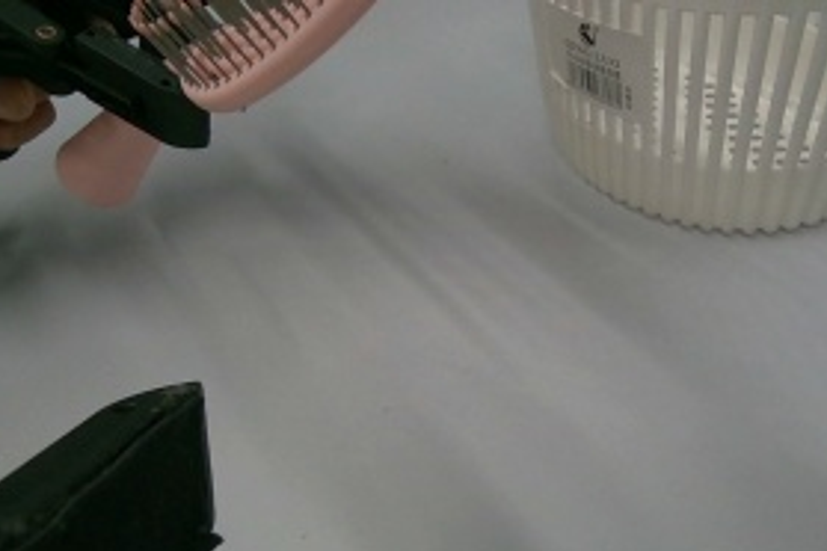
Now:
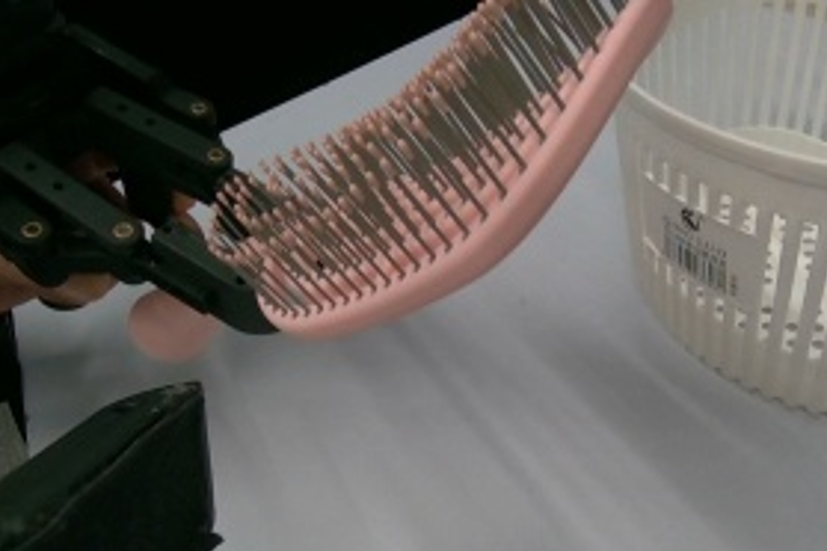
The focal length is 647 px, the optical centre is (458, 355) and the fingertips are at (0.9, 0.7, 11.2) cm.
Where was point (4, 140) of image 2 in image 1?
out of view
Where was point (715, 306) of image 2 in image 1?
[614, 125]
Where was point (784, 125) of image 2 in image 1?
out of view
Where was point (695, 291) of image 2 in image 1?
[597, 116]
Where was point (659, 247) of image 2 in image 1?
[564, 77]
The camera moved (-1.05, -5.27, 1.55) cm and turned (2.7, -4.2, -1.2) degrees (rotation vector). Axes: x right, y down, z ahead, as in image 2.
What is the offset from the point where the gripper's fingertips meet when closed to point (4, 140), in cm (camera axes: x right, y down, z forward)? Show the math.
Match in image 1: out of view, so can't triangulate
Estimated depth: about 18.6 cm
Right of the camera = (x - centre x) * depth / focal length = (4 - 458) * 18.6 / 647 = -13.1 cm
Down from the camera = (y - centre y) * depth / focal length = (140 - 355) * 18.6 / 647 = -6.2 cm
From the fingertips = (right, down, depth) - fingertips = (-13.1, -6.2, 18.6) - (0.9, 0.7, 11.2) = (-14.0, -6.9, 7.4) cm
If I closed now, would that point be between the fingertips? no
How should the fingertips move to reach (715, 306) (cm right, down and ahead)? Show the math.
Match in image 1: (614, 125)
Lens distortion: small
Without the rotation = (614, 125) rotated by (-2.7, 4.2, 1.2) degrees = (667, 158)
Parallax in y = 158 - 306 = -148 px
Pixels from centre = 158 - 355 = -197 px
Depth = (focal length * move down - pixels from centre * move ahead) / parallax = (647 * (-5.27) - (-197) * 1.55) / (-148) = (-3409.69 - (-305.35)) / (-148) = -3104.34 / (-148) = 21.0 cm
Right of the camera = (x - centre x) * depth / focal length = (715 - 458) * 21.0 / 647 = 8.3 cm
Down from the camera = (y - centre y) * depth / focal length = (306 - 355) * 21.0 / 647 = -1.6 cm
From the fingertips = (right, down, depth) - fingertips = (8.3, -1.6, 21.0) - (0.9, 0.7, 11.2) = (7.4, -2.3, 9.8) cm
If I closed now, would that point be between the fingertips? no
